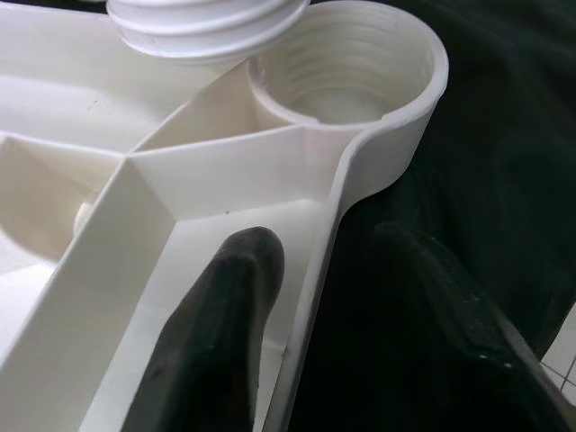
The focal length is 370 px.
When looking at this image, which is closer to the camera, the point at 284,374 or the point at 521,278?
the point at 284,374

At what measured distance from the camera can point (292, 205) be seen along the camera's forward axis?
126 millimetres

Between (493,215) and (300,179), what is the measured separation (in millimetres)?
64

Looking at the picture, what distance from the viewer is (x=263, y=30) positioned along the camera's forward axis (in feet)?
0.322

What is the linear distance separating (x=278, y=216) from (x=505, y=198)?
0.076 m

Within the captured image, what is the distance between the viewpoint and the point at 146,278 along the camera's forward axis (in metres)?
0.119

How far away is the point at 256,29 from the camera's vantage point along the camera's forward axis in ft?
0.317

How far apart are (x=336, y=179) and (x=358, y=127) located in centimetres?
1.6

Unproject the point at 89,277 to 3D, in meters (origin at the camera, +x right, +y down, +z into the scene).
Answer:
(-0.053, 0.018, 0.095)

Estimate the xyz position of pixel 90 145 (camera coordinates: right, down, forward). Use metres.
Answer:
(-0.088, -0.028, 0.158)

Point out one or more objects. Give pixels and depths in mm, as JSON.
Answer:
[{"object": "empty socket", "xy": [346, 67], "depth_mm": 149}]

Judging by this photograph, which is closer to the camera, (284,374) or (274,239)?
(284,374)

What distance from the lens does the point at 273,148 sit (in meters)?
0.102

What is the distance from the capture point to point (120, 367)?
111mm

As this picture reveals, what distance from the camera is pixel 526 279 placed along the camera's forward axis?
0.341 feet

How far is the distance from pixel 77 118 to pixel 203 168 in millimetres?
95

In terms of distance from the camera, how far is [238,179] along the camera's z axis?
11.7 centimetres

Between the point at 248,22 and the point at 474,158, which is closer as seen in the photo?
the point at 248,22
